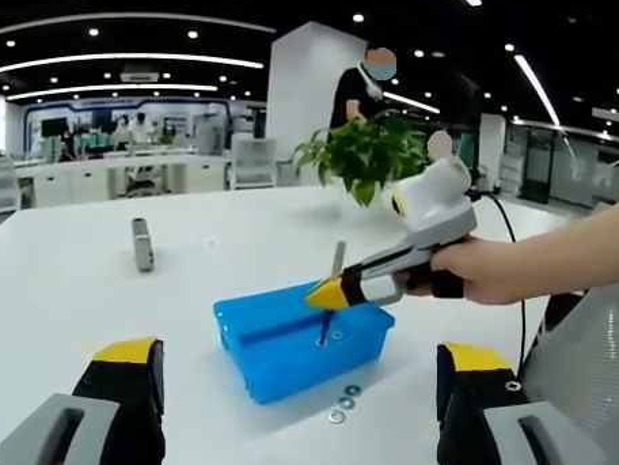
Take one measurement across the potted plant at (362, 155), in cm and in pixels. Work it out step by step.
Real size ≈ 31.6 cm
Endpoints: (321, 182), (409, 125)
Size in the image = √((409 - 321)² + (182 - 125)²) = 105 px
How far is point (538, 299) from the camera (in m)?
0.379
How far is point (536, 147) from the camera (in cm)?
403.8
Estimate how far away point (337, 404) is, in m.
0.222
